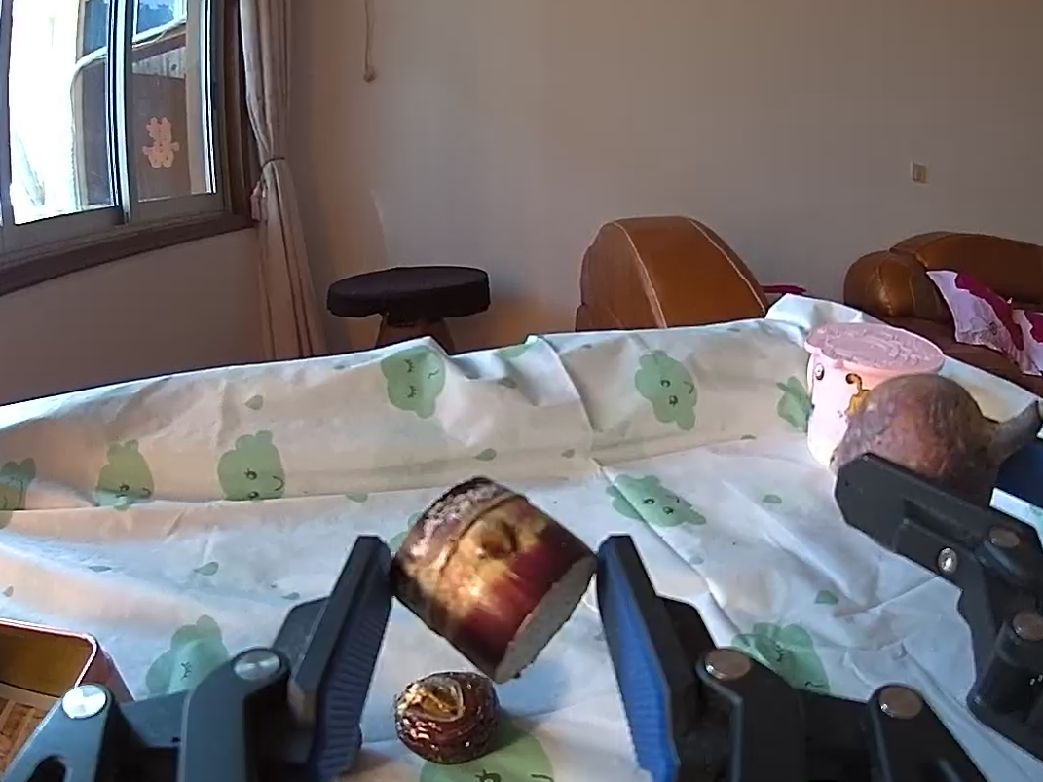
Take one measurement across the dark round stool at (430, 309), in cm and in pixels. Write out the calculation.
Actual size ≈ 55.9 cm
Edges: (328, 309), (486, 309)
Apparent size = 486 - 328 = 158 px
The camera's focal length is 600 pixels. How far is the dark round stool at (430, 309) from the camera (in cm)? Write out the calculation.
Depth = focal length * actual size / apparent size = 600 * 55.9 / 158 = 212.3 cm
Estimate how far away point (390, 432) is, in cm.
37.4
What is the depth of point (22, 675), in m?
0.17
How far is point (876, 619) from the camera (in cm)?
21.7
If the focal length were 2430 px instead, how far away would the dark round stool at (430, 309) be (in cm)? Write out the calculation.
Depth = focal length * actual size / apparent size = 2430 * 55.9 / 158 = 859.7 cm
